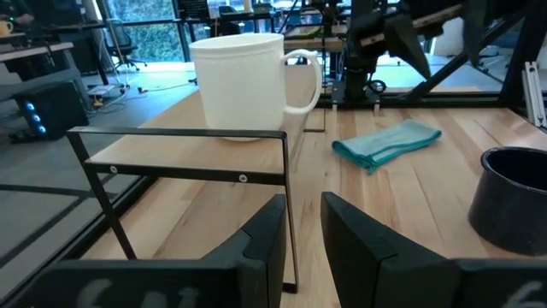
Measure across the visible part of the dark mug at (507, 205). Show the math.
Real size ≈ 12.3 cm
Endpoints: (507, 147), (507, 250)
Size in pixels = 250 - 147 = 103 px
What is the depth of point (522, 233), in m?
0.301
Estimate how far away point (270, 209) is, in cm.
8.9
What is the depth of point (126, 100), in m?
3.909
